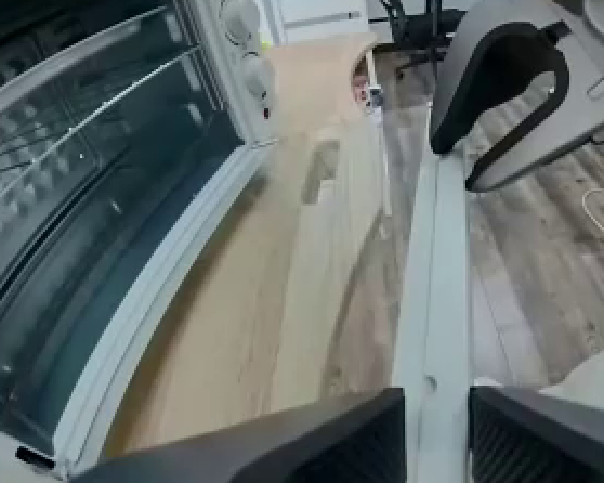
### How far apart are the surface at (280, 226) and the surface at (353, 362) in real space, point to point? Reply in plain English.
Around 5.7 inches.

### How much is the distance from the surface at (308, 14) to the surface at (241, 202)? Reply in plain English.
Around 45.6 inches, point to point.

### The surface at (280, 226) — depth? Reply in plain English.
I'd say 11.9 inches.

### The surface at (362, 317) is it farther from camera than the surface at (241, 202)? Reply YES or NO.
NO

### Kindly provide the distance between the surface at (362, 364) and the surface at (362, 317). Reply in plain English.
Around 1.4 inches, point to point.

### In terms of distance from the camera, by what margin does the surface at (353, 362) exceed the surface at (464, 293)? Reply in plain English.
I'd say 2.8 inches.

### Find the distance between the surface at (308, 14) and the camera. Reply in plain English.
45.1 inches.

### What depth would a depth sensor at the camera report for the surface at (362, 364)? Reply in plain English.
It's about 7.9 inches away.

